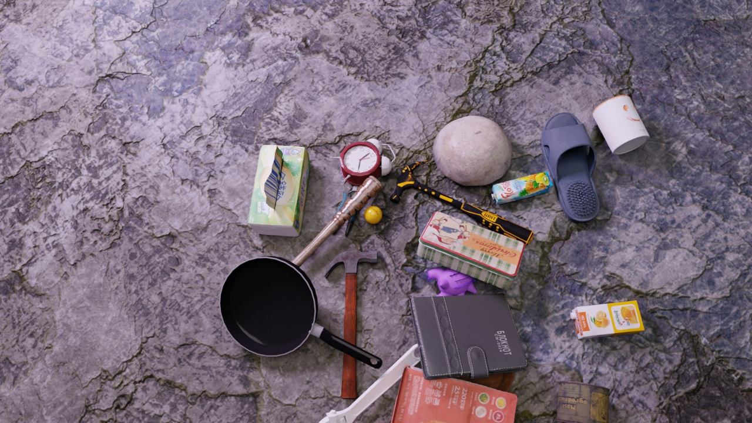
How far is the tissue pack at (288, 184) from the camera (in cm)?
116.9
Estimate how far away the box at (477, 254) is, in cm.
111.0
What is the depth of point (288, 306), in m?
1.06
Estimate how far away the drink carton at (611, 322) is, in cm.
106.5
